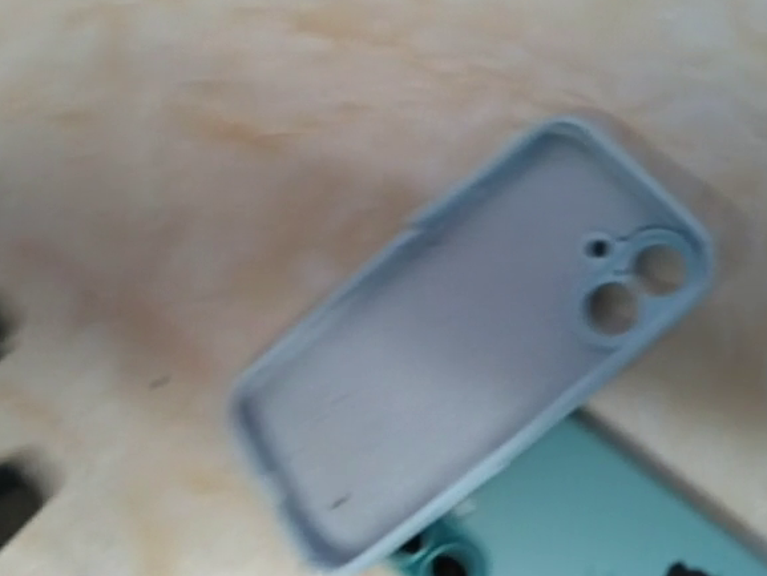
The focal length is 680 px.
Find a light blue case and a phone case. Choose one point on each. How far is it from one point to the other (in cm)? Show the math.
Light blue case: pixel (513, 295), depth ≈ 21.1 cm
Phone case: pixel (576, 511), depth ≈ 18.4 cm
Offset across the image ≈ 6.3 cm
Depth offset = 21.1 - 18.4 = 2.7 cm
Straight-line distance = √(offset across the image² + depth offset²) = √(6.3² + 2.7²) = 6.9 cm
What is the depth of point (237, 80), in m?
0.271
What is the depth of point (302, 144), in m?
0.252
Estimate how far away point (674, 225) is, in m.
0.195
